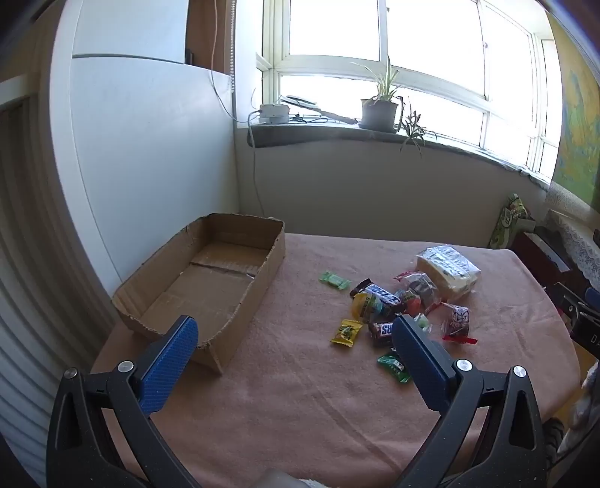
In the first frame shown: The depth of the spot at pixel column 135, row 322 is 201 mm.
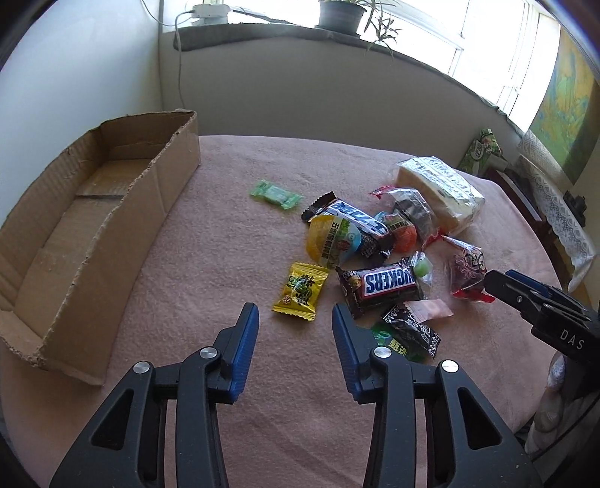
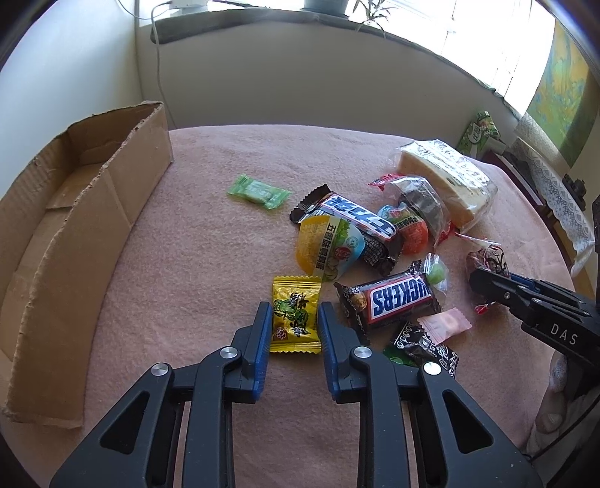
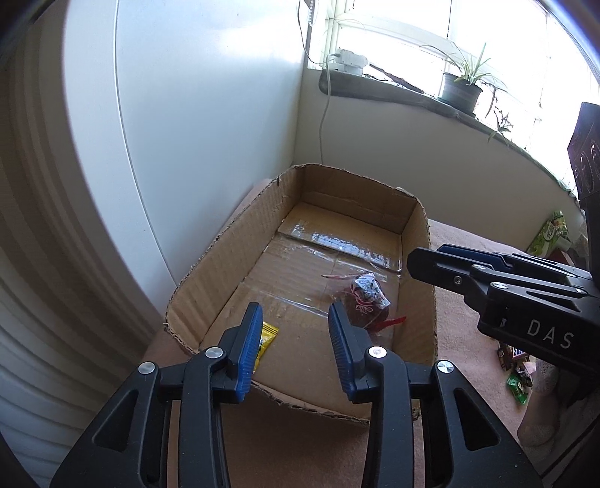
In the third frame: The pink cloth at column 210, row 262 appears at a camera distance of 140 mm.
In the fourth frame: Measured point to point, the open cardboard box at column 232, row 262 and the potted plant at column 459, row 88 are 811 mm apart.
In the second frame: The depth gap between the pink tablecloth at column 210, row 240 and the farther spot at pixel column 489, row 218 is 94 mm.
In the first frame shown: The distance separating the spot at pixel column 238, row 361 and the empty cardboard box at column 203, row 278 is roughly 166 mm.
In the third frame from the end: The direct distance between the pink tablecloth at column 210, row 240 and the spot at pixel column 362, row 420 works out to 170 mm.
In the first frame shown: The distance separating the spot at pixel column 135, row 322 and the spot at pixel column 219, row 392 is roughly 120 mm.
